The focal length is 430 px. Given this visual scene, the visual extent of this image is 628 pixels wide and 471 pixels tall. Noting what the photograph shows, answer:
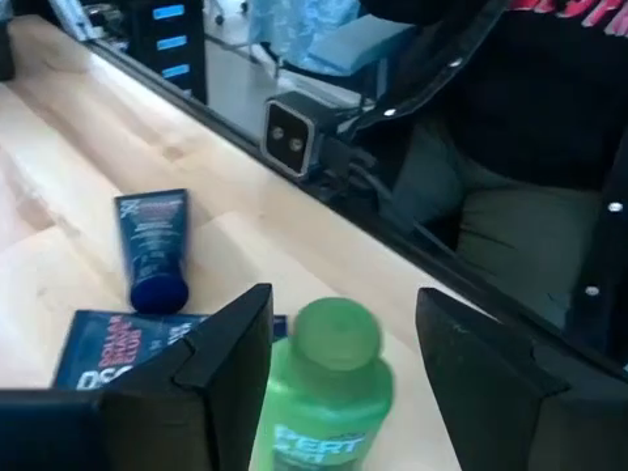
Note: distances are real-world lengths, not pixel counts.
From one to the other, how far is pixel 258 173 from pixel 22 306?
6.59 inches

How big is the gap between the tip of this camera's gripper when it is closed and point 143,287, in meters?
0.129

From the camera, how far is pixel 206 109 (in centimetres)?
37.0

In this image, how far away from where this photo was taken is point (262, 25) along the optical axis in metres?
2.509

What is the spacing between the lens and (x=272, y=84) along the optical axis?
7.905 feet

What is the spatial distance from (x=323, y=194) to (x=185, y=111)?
0.527ft

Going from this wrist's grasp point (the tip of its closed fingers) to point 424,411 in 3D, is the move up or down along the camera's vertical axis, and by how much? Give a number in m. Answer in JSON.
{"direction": "down", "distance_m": 0.060}

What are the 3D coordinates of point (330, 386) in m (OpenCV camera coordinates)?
(0.004, 0.037, 0.104)

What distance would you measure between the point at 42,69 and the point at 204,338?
0.440 m

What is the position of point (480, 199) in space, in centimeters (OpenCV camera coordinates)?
(22.8, -4.9, 58.0)

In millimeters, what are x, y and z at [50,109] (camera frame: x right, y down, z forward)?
(-220, -105, 350)

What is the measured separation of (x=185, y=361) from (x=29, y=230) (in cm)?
23.6

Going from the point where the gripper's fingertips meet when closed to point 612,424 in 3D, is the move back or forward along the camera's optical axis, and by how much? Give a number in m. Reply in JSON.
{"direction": "back", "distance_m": 0.063}

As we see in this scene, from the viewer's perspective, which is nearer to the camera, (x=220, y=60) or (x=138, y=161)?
(x=138, y=161)

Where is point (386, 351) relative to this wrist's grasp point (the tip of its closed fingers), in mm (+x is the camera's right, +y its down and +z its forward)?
(27, 38, 103)

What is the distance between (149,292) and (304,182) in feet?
0.443

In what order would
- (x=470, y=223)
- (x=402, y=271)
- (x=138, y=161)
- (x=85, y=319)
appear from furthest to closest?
1. (x=470, y=223)
2. (x=138, y=161)
3. (x=402, y=271)
4. (x=85, y=319)

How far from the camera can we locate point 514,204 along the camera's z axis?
21.68 inches

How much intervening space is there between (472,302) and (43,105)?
1.207 feet

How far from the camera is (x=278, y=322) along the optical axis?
0.705 ft

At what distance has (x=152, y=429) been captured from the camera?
41 mm

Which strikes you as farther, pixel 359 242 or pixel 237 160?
pixel 237 160

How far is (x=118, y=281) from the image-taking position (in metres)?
0.227

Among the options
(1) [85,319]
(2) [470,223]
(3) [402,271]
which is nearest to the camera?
(1) [85,319]

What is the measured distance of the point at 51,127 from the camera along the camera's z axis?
0.329m

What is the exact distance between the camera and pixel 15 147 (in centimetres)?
30.8

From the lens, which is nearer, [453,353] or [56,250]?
[453,353]
